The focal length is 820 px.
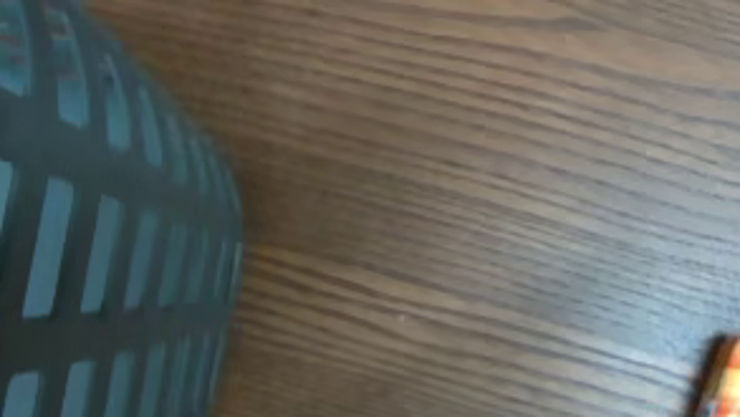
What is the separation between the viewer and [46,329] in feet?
0.53

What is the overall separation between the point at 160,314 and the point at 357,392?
4.75 inches

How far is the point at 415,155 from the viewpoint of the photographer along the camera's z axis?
34.1 centimetres

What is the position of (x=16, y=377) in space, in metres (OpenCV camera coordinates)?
(-0.061, 0.030, 0.152)

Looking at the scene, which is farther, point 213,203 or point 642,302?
point 642,302

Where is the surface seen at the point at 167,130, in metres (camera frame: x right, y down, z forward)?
(-0.052, -0.020, 0.231)

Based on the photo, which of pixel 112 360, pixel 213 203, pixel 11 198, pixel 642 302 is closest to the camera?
pixel 11 198

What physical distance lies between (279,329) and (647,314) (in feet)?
0.49

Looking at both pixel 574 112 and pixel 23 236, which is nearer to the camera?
pixel 23 236

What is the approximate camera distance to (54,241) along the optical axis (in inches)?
6.31

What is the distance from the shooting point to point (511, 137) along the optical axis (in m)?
0.34

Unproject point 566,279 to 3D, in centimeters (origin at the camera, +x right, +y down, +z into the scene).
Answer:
(8.0, 2.8, 32.4)

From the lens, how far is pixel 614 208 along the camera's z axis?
1.064 ft

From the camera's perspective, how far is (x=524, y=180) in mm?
332

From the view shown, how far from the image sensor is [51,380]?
0.17m

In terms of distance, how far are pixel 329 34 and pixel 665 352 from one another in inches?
7.45

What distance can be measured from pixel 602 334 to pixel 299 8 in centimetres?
18.3

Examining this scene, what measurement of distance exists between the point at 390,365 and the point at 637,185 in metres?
0.12

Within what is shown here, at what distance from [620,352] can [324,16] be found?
18.3cm

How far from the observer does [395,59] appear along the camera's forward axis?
1.137 ft

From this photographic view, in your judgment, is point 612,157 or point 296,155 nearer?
point 612,157

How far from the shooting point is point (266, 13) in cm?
35.8

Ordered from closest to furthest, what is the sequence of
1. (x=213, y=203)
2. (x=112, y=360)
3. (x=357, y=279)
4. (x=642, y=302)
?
(x=112, y=360), (x=213, y=203), (x=642, y=302), (x=357, y=279)
